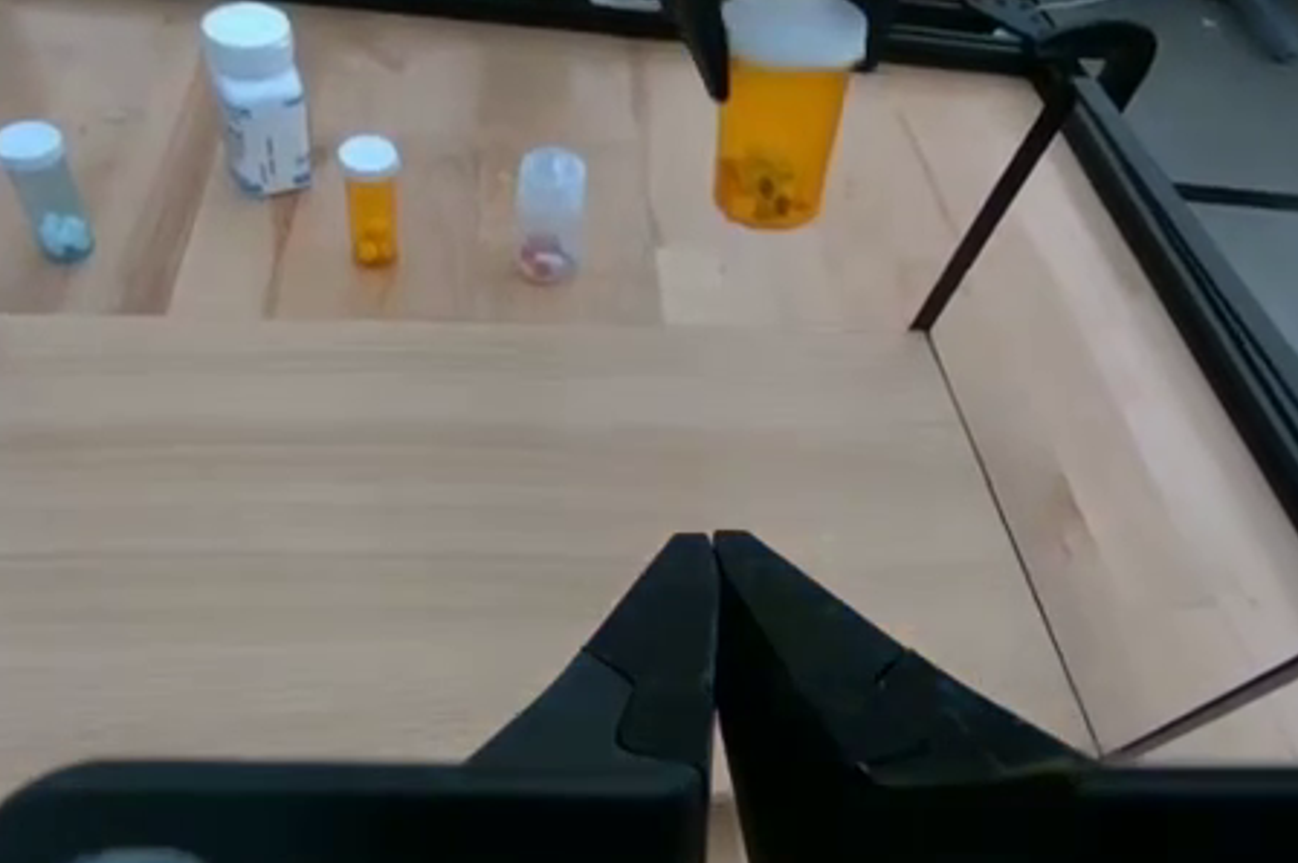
1. What's the minimum gripper opening that fits around the white cap at <247, 27>?
I'd put it at 3.9 centimeters.
2. Compute the depth of the white cap at <247, 27> in camera coordinates.
About 43.6 centimeters from the camera.
